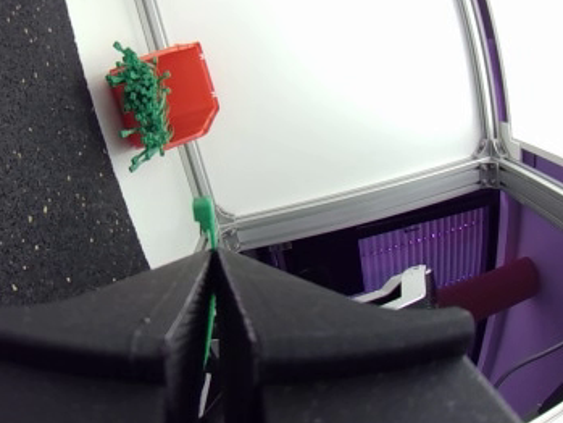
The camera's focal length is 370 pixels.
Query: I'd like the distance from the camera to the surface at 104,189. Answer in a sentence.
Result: The distance from the camera to the surface at 104,189 is 16.2 in.
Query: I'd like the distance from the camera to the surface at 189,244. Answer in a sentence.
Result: The distance from the camera to the surface at 189,244 is 29.3 in.
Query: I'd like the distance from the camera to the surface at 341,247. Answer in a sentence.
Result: The distance from the camera to the surface at 341,247 is 84.1 in.
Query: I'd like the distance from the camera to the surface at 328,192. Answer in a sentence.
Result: The distance from the camera to the surface at 328,192 is 35.0 in.
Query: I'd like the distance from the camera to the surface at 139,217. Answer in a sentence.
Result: The distance from the camera to the surface at 139,217 is 20.6 in.
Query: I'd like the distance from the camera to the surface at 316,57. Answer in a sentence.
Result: The distance from the camera to the surface at 316,57 is 30.1 in.
